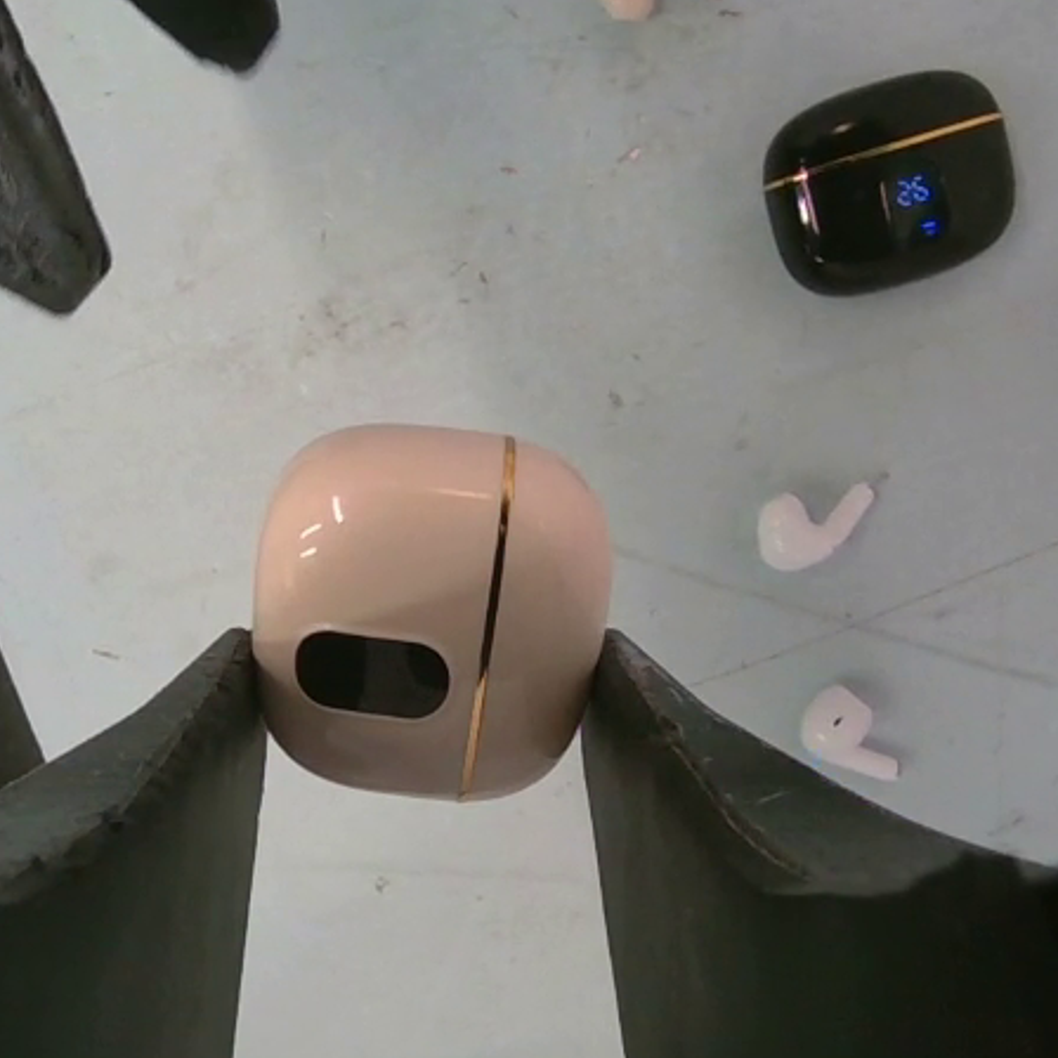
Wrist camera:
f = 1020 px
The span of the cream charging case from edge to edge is 4.2 cm.
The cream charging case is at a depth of 11.8 cm.
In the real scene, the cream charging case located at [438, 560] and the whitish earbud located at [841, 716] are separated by 17.4 cm, point to point.
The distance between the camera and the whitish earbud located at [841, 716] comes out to 25.2 cm.
